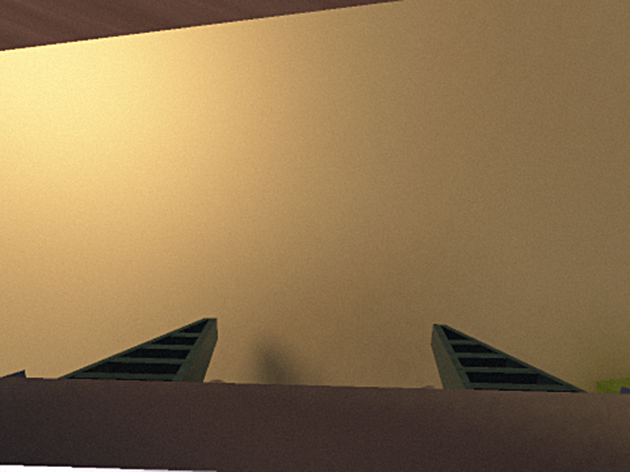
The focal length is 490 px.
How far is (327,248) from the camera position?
0.150m

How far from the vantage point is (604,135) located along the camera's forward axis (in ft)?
0.490

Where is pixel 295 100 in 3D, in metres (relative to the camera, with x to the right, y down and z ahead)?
(-0.006, -0.042, 0.152)

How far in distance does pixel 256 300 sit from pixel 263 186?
3.5 centimetres

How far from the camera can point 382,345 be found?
149mm

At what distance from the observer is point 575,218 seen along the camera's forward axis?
0.149 m

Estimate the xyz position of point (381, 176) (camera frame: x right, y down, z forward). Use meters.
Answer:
(0.021, -0.019, 0.150)

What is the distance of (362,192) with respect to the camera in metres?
0.150

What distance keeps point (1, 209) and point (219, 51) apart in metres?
0.083

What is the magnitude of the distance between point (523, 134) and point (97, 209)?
0.134 m

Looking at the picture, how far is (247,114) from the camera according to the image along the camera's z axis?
15.2 cm

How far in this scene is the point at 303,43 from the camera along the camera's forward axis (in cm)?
15.2

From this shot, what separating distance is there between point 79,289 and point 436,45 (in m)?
0.134

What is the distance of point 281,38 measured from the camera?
152mm

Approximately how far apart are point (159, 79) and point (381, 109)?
2.75 inches

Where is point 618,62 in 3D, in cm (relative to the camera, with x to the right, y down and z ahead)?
(9.6, -5.5, 15.0)

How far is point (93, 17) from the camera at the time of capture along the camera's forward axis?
154 mm
